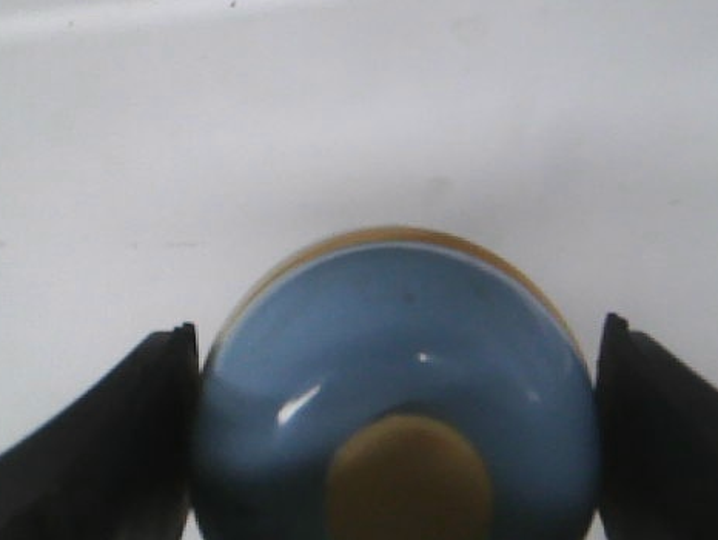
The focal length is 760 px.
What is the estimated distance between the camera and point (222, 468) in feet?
0.256

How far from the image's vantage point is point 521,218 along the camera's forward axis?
22.6 cm

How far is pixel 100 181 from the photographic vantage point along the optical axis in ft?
0.746

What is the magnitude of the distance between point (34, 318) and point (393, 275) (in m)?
0.165

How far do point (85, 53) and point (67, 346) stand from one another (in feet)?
0.282

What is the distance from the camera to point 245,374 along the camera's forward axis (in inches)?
3.74

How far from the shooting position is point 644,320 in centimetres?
22.6

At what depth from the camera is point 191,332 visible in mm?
128

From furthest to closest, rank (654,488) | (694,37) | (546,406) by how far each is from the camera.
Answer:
(694,37)
(546,406)
(654,488)

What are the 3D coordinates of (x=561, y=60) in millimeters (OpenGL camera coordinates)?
(62, 64, -226)

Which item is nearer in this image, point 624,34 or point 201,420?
point 201,420

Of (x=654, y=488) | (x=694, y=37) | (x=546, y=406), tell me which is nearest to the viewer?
(x=654, y=488)

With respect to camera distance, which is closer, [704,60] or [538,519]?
[538,519]

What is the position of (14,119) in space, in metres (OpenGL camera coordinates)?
(-0.101, 0.044, -0.228)

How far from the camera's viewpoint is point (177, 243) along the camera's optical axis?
227 mm

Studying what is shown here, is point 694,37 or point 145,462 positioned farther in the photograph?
point 694,37

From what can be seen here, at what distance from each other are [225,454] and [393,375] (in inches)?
0.81

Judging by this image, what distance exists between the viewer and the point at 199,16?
0.743 feet

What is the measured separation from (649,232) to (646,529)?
17.8 cm

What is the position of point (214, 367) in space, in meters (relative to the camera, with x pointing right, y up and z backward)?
(-0.018, -0.012, -0.100)

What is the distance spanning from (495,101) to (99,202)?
0.122 m

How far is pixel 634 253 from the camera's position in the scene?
0.740ft

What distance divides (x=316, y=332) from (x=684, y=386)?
0.150 ft
